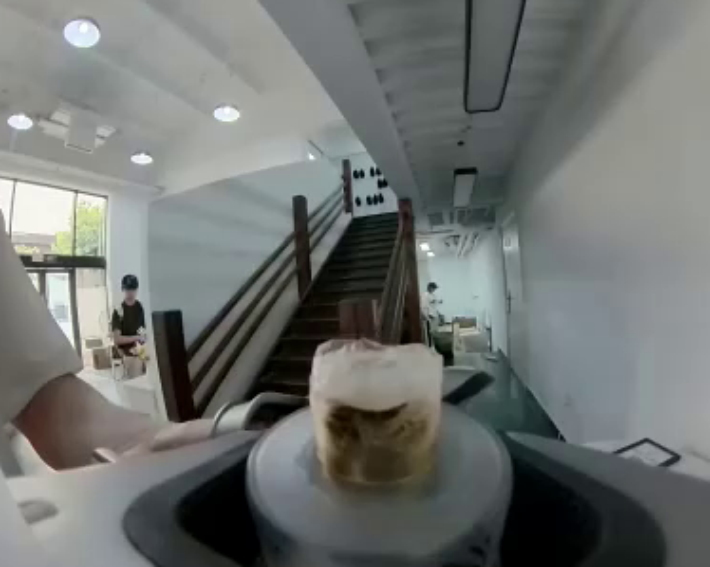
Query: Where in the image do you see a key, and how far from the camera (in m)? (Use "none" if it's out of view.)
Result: none
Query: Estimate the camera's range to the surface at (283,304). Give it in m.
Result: Estimated at 3.29 m.
